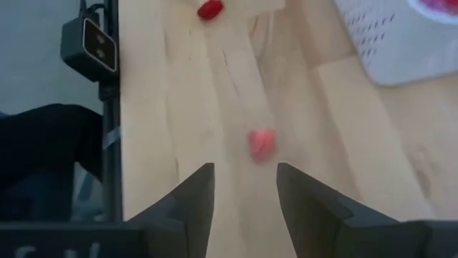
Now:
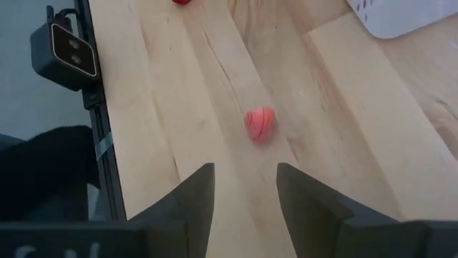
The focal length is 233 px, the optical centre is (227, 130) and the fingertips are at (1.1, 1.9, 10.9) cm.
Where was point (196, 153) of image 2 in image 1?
[198, 158]
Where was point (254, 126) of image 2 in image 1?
[256, 143]
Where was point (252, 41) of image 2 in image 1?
[264, 67]
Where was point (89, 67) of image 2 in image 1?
[111, 62]
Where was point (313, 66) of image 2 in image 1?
[316, 100]
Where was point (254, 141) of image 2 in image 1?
[254, 156]
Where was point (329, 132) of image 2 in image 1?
[322, 160]
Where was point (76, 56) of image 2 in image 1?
[101, 51]
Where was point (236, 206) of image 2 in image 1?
[231, 212]
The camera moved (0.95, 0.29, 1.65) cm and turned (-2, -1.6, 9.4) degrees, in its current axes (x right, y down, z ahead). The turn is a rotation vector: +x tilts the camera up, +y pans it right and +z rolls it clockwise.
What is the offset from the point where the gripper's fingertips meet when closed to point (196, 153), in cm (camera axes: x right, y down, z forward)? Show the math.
Same point in image 1: (198, 158)
Lens distortion: small
Without the rotation = (198, 158) rotated by (2, 1.6, -9.4) degrees = (209, 154)
Parallax in x = 209 - 196 = 13 px
Pixels from centre = 209 - 227 = -18 px
Depth = (focal length × move right - pixels from centre × move ahead) / parallax = (233 × 0.95 - (-18) × 1.65) / 13 = (221.35 - (-29.7)) / 13 = 251.05 / 13 = 19.3 cm
Right of the camera = (x - centre x) × depth / focal length = (196 - 227) × 19.3 / 233 = -2.6 cm
Down from the camera = (y - centre y) × depth / focal length = (153 - 130) × 19.3 / 233 = 1.9 cm
From the fingertips = (right, down, depth) - fingertips = (-2.6, 1.9, 19.3) - (1.1, 1.9, 10.9) = (-3.7, 0.0, 8.4) cm
Would closing now pinch that exact spot? no
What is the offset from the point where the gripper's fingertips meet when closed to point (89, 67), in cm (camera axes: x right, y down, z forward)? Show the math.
Same point in image 1: (111, 62)
Lens distortion: small
Without the rotation = (111, 62) rotated by (2, 1.6, -9.4) degrees = (108, 73)
Parallax in x = 108 - 89 = 19 px
Pixels from centre = 108 - 227 = -119 px
Depth = (focal length × move right - pixels from centre × move ahead) / parallax = (233 × 0.95 - (-119) × 1.65) / 19 = (221.35 - (-196.35)) / 19 = 417.7 / 19 = 22.0 cm
Right of the camera ≈ -13.2 cm
Down from the camera ≈ -6.0 cm
From the fingertips = (right, down, depth) - fingertips = (-13.2, -6.0, 22.0) - (1.1, 1.9, 10.9) = (-14.3, -7.9, 11.1) cm
Would closing now pinch that exact spot? no
